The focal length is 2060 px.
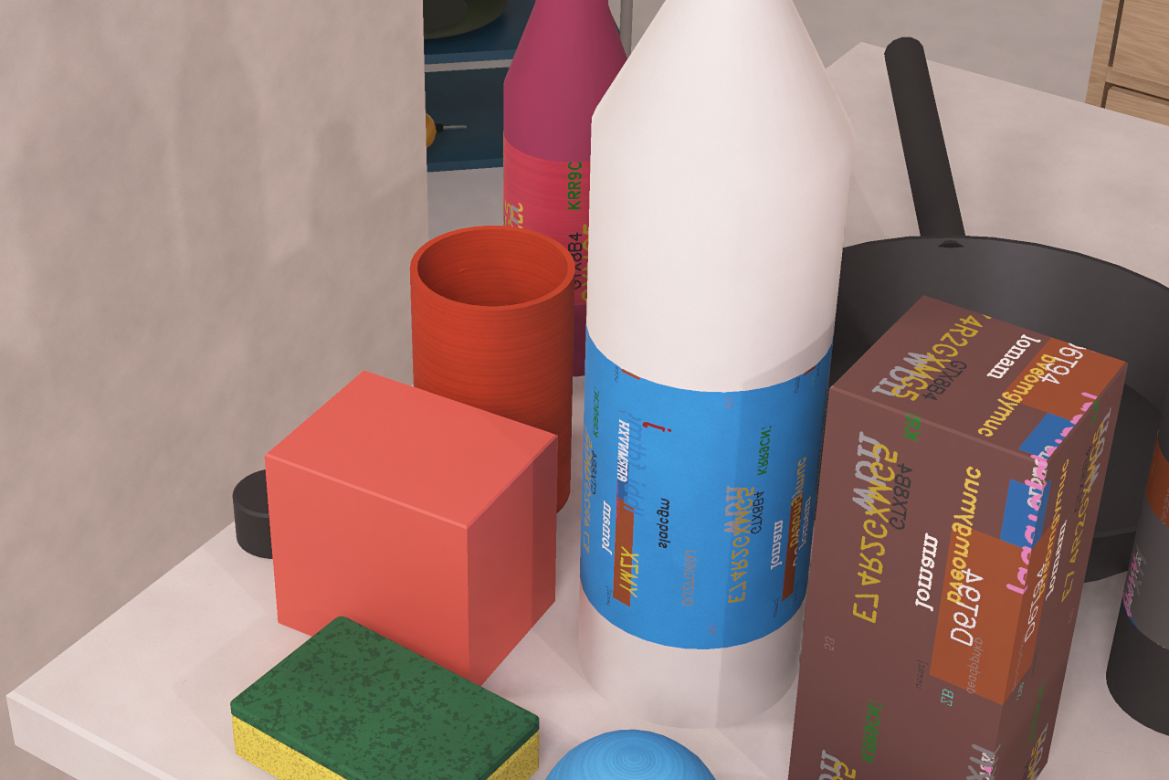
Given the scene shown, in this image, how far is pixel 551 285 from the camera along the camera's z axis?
87.3 cm

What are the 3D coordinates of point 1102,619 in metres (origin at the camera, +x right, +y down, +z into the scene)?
(0.212, 0.094, 0.843)

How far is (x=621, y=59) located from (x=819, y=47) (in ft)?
7.854

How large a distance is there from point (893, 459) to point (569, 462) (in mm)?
260

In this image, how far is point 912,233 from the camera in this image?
110.2 centimetres

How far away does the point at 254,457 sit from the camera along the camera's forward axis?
1.511 metres

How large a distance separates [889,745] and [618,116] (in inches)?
9.32

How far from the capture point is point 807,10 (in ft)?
11.043

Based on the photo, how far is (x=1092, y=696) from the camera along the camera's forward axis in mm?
805

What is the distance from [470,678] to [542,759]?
4.4 centimetres

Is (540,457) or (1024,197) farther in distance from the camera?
(1024,197)

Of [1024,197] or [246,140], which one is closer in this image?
[1024,197]

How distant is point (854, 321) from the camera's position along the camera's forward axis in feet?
3.278

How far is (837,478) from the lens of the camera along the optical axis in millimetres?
672

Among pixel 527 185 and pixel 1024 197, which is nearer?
pixel 527 185

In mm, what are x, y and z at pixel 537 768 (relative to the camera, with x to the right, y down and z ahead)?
(-17, 140, 762)

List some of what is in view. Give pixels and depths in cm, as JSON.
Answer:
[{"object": "box", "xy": [415, 523], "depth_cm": 76.0}]

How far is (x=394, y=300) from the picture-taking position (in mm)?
1605
